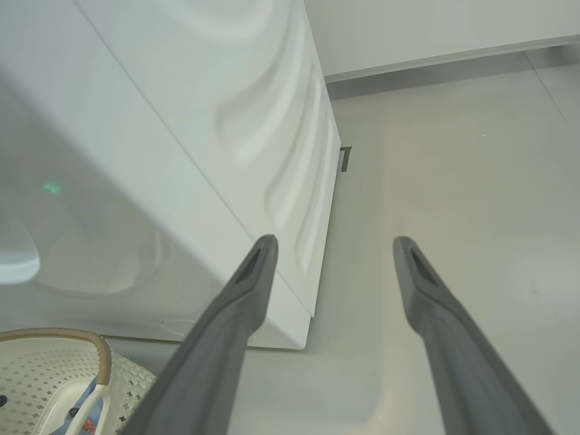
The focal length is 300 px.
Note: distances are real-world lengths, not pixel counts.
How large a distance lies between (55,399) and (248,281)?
1.902 feet

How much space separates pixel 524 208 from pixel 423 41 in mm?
401

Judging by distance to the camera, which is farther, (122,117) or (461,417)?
(122,117)

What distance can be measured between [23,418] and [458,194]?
2.451 feet

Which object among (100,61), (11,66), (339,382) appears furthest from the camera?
(339,382)

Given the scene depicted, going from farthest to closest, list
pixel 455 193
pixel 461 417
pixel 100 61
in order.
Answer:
pixel 455 193 → pixel 100 61 → pixel 461 417

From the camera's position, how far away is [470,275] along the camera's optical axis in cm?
38.6

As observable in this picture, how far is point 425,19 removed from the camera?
55.5 centimetres

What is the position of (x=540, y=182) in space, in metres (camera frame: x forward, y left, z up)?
(0.435, -0.403, 0.057)

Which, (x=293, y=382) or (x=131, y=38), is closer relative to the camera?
(x=131, y=38)

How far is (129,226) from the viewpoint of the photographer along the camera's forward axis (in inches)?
7.57

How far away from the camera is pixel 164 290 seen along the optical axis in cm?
27.4

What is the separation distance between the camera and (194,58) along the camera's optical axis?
0.216 metres

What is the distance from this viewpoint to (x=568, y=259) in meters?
0.351

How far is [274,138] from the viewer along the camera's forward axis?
329 millimetres

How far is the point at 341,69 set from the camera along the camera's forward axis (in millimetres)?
662

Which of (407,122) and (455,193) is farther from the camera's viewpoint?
(407,122)

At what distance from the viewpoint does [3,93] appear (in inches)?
4.92

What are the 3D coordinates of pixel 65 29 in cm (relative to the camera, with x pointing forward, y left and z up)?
(13.8, 10.1, 8.4)

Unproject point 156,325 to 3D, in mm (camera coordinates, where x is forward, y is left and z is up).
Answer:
(380, 164, -132)

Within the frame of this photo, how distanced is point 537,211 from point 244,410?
0.498 m

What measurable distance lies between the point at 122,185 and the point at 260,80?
196mm

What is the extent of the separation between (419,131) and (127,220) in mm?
588
